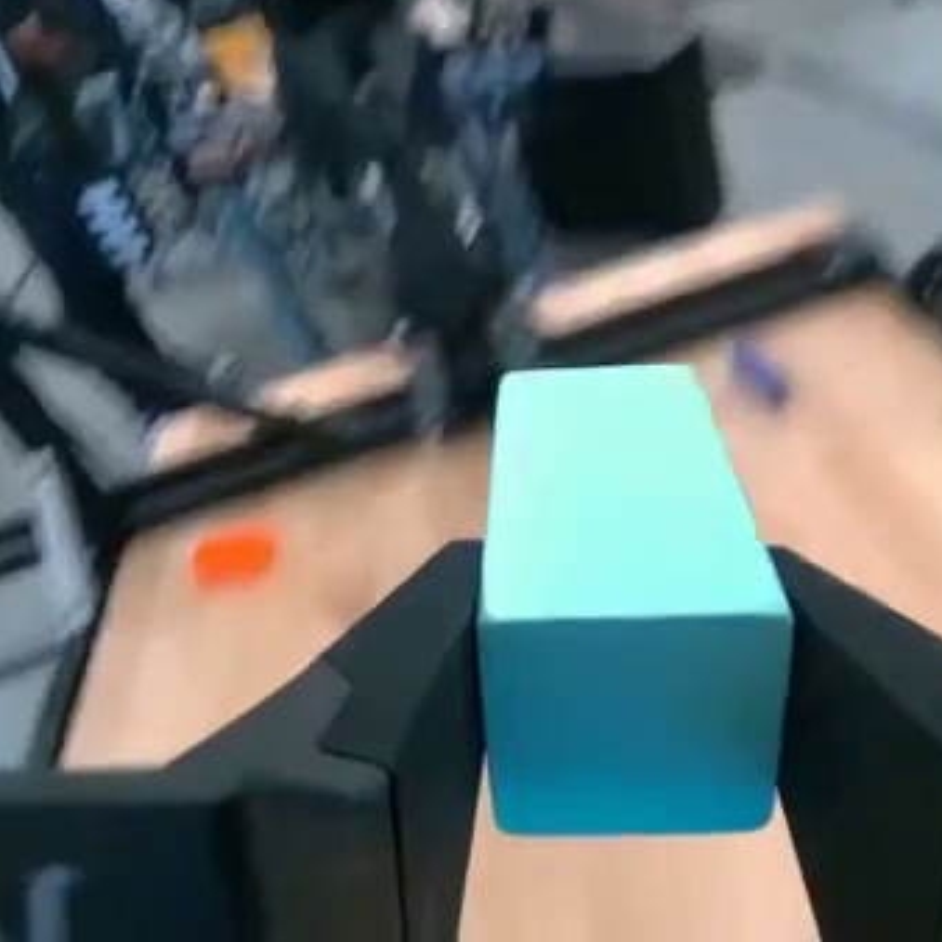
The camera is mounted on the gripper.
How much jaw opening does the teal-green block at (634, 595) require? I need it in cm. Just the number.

2.9

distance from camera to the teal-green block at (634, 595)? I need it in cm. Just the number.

8.4

